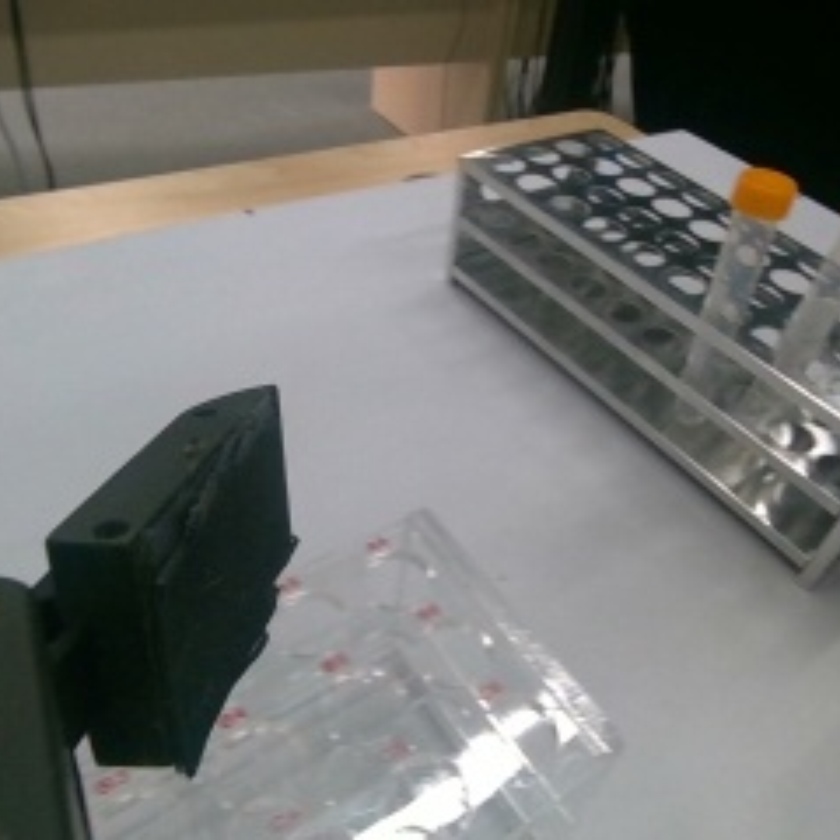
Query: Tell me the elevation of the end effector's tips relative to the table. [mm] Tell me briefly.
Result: The tips are 154 mm up.
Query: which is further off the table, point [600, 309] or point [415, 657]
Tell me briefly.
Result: It's point [415, 657].
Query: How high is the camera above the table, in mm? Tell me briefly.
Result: It's 228 mm up.
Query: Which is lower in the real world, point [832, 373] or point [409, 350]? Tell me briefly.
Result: Point [409, 350] is lower.
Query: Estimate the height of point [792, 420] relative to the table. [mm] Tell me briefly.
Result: Its height is 57 mm.
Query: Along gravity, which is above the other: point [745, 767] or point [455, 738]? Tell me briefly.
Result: It's point [455, 738].
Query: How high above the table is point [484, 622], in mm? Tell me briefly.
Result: Its height is 71 mm.
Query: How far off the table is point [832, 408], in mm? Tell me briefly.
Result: It's 74 mm up.
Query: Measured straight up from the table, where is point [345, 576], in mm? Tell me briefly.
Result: Its height is 71 mm.
